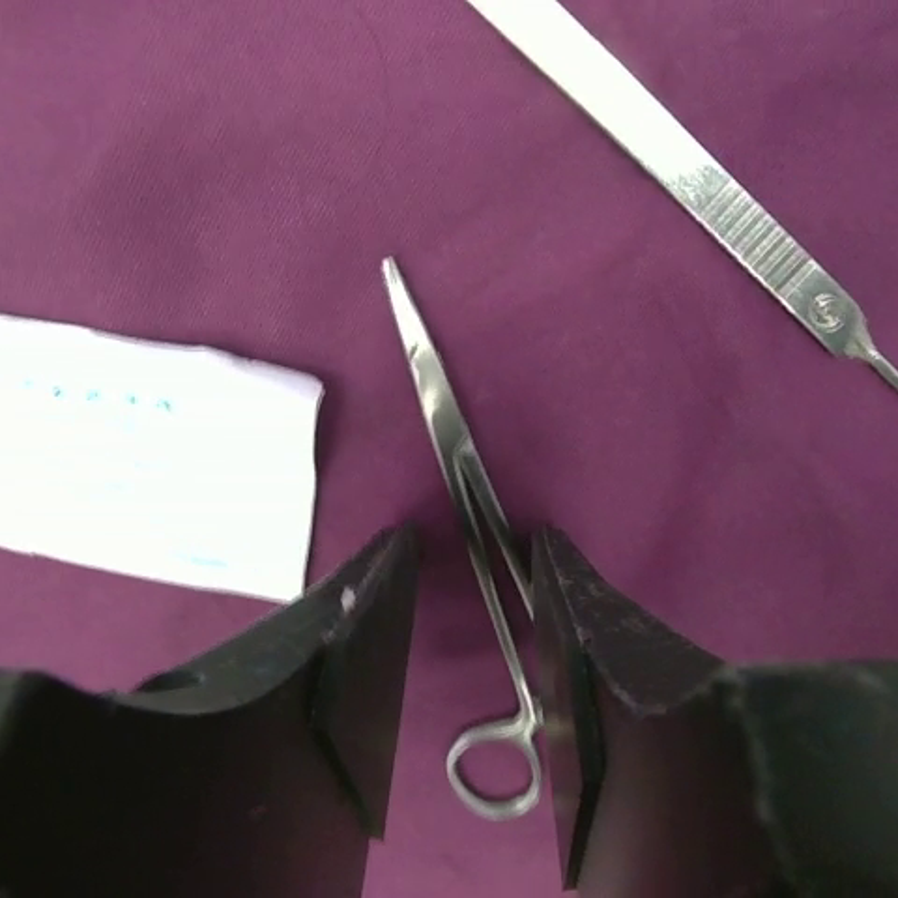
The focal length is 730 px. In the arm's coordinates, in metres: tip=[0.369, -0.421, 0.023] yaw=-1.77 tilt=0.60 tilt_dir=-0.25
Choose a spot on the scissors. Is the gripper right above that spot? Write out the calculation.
Scissors: pixel (466, 477)
Where the gripper would land: (470, 539)
Gap right in the picture ≈ -0.001 m
Gap up in the picture ≈ 0.015 m
Picture right, in the arm's axes = (cos(yaw), sin(yaw)) = (cos(-1.77), sin(-1.77)) = (-0.198, -0.980)
Picture up, in the arm's axes = (-sin(yaw), cos(yaw)) = (0.980, -0.198)
Move = gap right × picture right + gap up × picture up = -0.001 × (-0.198, -0.980) + 0.015 × (0.980, -0.198) = (0.015, -0.002) m
Goal = tip + move = (0.369, -0.421) + (0.015, -0.002) = (0.384, -0.423) m
Length of the move = √(0.015² + (-0.002)²) = 0.015 m
Lined up (within 0.02 m)? 0.015 < 0.02, so yes
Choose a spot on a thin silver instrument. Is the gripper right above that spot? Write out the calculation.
Thin silver instrument: pixel (762, 247)
Where the gripper would land: (470, 539)
Gap right in the picture ≈ 0.051 m
Gap up in the picture ≈ 0.057 m
Picture right, in the arm's axes = (cos(yaw), sin(yaw)) = (cos(-1.77), sin(-1.77)) = (-0.198, -0.980)
Picture up, in the arm's axes = (-sin(yaw), cos(yaw)) = (0.980, -0.198)
Move = gap right × picture right + gap up × picture up = 0.051 × (-0.198, -0.980) + 0.057 × (0.980, -0.198) = (0.046, -0.061) m
Goal = tip + move = (0.369, -0.421) + (0.046, -0.061) = (0.415, -0.482) m
Length of the move = √(0.046² + (-0.061)²) = 0.076 m
Lined up (within 0.02 m)? 0.076 ≥ 0.02, so no
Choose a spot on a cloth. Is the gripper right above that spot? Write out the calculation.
Cloth: pixel (180, 169)
Where the gripper would land: (470, 539)
Gap right in the picture ≈ -0.047 m
Gap up in the picture ≈ 0.070 m
Picture right, in the arm's axes = (cos(yaw), sin(yaw)) = (cos(-1.77), sin(-1.77)) = (-0.198, -0.980)
Picture up, in the arm's axes = (-sin(yaw), cos(yaw)) = (0.980, -0.198)
Move = gap right × picture right + gap up × picture up = -0.047 × (-0.198, -0.980) + 0.070 × (0.980, -0.198) = (0.078, 0.032) m
Goal = tip + move = (0.369, -0.421) + (0.078, 0.032) = (0.447, -0.389) m
Length of the move = √(0.078² + 0.032²) = 0.084 m
Lined up (within 0.02 m)? 0.084 ≥ 0.02, so no
